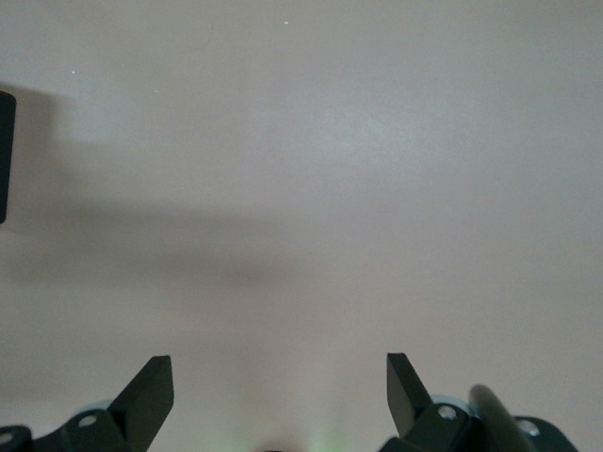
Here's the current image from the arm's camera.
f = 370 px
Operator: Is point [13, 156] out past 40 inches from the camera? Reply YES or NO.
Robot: NO.
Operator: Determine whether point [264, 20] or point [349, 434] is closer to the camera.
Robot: point [264, 20]
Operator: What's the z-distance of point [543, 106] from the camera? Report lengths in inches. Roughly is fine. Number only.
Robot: 24
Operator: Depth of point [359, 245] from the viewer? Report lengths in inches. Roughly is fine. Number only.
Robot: 26
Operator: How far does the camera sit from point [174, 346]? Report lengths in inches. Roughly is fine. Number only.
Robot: 27
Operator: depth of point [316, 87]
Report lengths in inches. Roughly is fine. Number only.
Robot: 24
